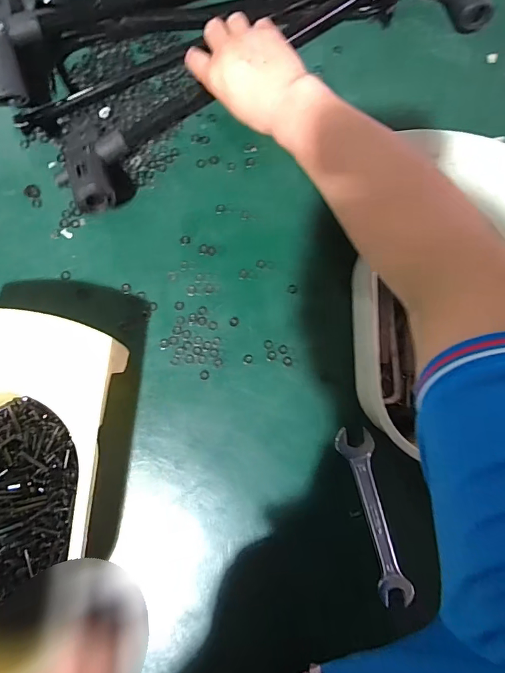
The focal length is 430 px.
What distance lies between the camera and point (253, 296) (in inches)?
17.70

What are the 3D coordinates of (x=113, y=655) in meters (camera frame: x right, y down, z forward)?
(-0.129, 0.297, 0.401)

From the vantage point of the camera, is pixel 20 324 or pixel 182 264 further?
pixel 182 264

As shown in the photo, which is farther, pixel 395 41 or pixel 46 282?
pixel 395 41

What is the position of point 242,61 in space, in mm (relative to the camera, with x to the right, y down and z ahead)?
(-9, -237, 371)

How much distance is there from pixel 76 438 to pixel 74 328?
87 mm

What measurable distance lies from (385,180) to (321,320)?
0.184 meters

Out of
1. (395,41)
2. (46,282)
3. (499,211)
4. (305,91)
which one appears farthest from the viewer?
(395,41)

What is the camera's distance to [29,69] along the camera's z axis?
0.432 metres

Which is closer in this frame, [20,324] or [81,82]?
[20,324]

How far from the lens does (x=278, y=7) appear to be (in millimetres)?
444

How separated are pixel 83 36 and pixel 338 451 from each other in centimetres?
50.2

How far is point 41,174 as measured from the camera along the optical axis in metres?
0.441

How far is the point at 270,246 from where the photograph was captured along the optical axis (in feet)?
1.487

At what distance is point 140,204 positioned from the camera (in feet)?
1.466

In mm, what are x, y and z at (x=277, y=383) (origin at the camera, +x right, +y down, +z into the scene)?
(26, 48, 439)

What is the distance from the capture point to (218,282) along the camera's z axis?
446 mm

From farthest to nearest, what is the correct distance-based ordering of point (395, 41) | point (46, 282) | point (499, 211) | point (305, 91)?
1. point (395, 41)
2. point (46, 282)
3. point (499, 211)
4. point (305, 91)

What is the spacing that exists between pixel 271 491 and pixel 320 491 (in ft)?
0.168

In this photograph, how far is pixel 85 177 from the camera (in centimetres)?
39.1

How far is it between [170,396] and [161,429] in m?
0.033

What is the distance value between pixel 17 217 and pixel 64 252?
58mm

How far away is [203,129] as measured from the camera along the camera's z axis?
18.06 inches
